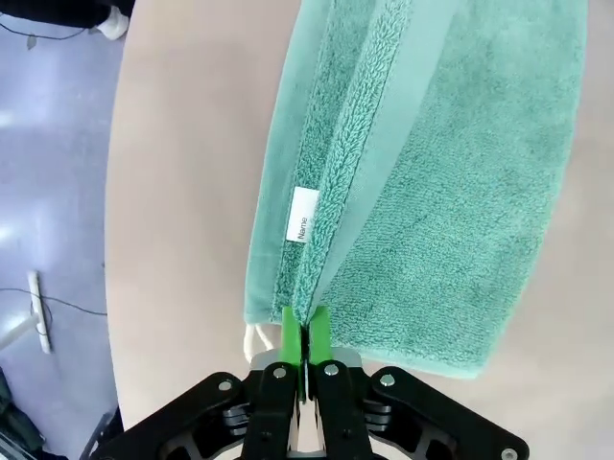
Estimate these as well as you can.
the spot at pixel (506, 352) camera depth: 0.204 meters.
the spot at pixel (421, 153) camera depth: 0.171 meters.
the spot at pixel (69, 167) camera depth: 1.185 meters.
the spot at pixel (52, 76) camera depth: 1.080 meters.
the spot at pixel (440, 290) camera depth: 0.190 meters.
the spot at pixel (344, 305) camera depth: 0.197 meters.
